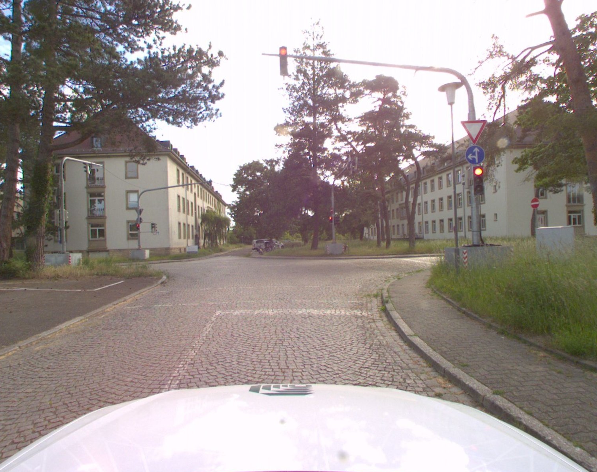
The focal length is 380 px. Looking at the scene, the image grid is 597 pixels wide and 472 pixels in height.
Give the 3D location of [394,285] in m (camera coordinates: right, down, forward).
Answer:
(2.92, 1.51, 12.11)

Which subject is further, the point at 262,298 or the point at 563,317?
the point at 262,298

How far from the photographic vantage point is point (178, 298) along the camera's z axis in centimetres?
1053

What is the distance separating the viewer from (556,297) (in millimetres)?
6001

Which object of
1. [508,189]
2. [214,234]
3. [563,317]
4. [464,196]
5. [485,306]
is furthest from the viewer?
[214,234]

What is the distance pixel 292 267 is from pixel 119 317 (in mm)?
13645

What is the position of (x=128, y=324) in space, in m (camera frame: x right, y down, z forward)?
(-3.30, 1.68, 7.21)

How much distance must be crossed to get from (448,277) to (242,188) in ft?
158

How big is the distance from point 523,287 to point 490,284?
0.73m

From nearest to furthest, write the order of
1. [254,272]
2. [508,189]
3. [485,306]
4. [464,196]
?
[485,306] → [254,272] → [508,189] → [464,196]

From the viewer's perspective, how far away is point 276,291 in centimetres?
1120

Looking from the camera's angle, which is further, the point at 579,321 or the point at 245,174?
the point at 245,174

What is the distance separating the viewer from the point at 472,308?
23.4 feet

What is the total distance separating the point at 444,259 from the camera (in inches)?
483

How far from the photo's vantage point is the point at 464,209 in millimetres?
57273

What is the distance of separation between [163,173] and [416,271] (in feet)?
114

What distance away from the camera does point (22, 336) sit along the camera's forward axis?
6551mm

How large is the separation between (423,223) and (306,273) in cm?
5852

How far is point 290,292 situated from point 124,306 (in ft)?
14.8

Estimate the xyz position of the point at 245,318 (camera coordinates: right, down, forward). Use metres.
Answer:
(-1.08, 1.59, 7.49)

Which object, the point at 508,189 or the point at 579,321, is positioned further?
the point at 508,189

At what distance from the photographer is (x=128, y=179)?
43139mm

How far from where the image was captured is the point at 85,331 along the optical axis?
6788 millimetres
